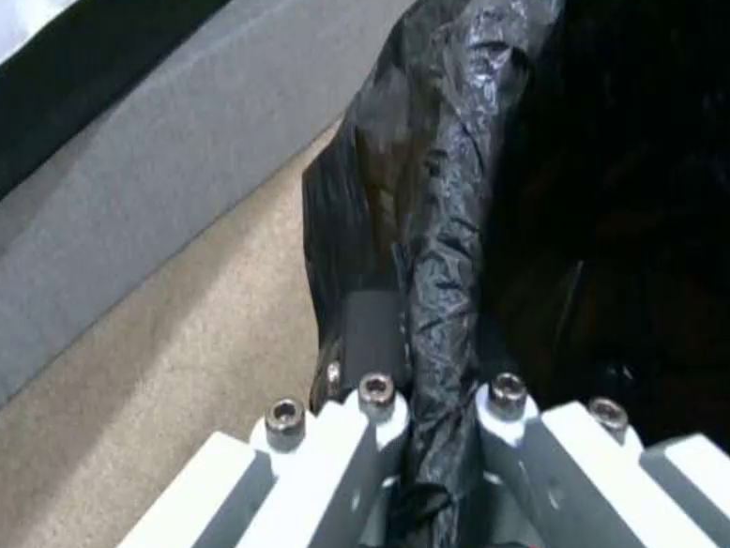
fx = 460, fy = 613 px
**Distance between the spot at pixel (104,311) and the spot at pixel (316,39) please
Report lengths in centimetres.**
Somewhere around 35.7 cm.

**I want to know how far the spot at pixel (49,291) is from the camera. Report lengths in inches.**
Somewhere near 18.2 in.

